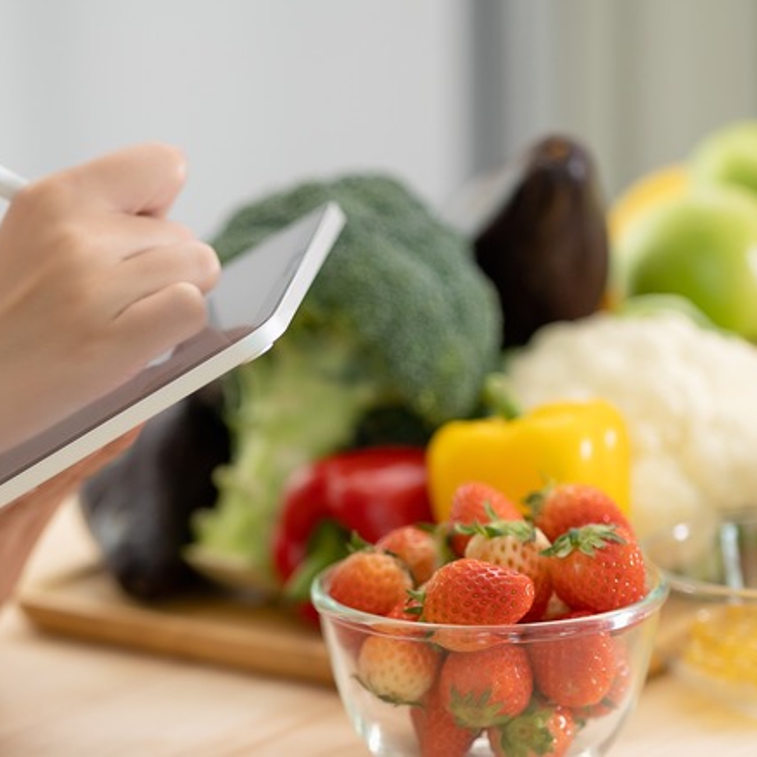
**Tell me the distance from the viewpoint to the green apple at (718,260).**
It's about 111.1 centimeters away.

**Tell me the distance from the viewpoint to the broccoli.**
It's about 97.3 centimeters away.

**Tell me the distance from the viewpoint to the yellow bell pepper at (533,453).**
It's about 89.9 centimeters away.

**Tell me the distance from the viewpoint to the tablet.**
It's about 72.4 centimeters away.

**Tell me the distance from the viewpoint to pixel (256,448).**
It's about 99.1 centimeters away.

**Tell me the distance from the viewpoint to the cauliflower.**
It's about 97.1 centimeters away.

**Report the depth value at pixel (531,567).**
Looks like 75.3 centimeters.

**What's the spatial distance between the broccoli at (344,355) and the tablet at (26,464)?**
Looks like 27.8 centimeters.

